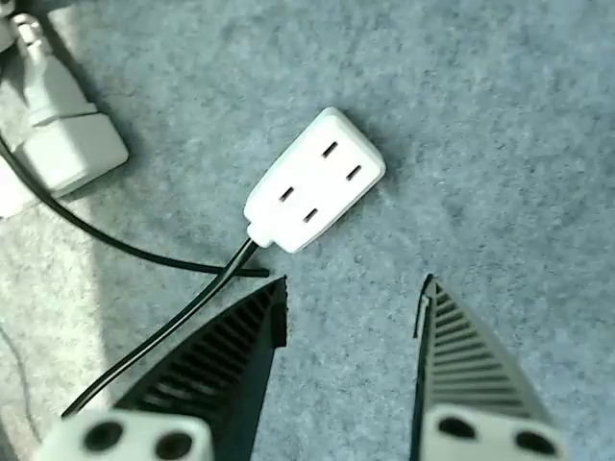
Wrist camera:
Operator: Pixel (136,95) is how far from the camera?
(A) 25.9 centimetres
(B) 17.6 centimetres
Robot: B
Operator: Estimate the camera's range to pixel (188,426).
(A) 14.2 centimetres
(B) 4.0 centimetres
(C) 7.5 centimetres
(D) 27.0 centimetres
Robot: C
Operator: So how far is pixel (8,110) from pixel (463,112)?
(A) 13.0 centimetres
(B) 39.6 centimetres
(C) 27.3 centimetres
(D) 18.8 centimetres
Robot: D
Operator: How far does pixel (547,193) lie from the point of view of this shot?
(A) 25.1 centimetres
(B) 10.9 centimetres
(C) 7.2 centimetres
(D) 16.5 centimetres
Robot: D
Operator: Nearer to camera: pixel (8,110), or pixel (463,112)?
(A) pixel (8,110)
(B) pixel (463,112)
Robot: B
Operator: Give me the range from the camera to pixel (230,292).
(A) 20.4 centimetres
(B) 44.0 centimetres
Robot: A
Operator: Less than 30 centimetres between the lens and pixel (535,135)?
(A) Yes
(B) No
Robot: A
Operator: How long would a straight line from pixel (136,95) to pixel (535,135) be?
(A) 15.4 centimetres
(B) 8.6 centimetres
(C) 27.4 centimetres
Robot: A
